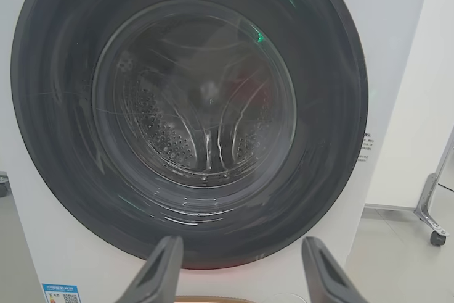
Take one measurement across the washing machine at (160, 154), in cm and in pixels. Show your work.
Actual size ≈ 55.9 cm
Edges: (4, 154), (376, 154)
Apparent size = 376 − 4 = 372 px
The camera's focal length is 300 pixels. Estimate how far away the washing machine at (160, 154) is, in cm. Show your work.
Distance from the camera = focal length × actual size / apparent size = 300 × 55.9 / 372 = 45.1 cm
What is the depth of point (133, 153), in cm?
48.4
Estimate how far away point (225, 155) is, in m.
0.495
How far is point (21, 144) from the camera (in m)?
0.430
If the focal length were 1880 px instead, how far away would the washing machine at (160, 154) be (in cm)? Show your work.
Distance from the camera = focal length × actual size / apparent size = 1880 × 55.9 / 372 = 282.5 cm
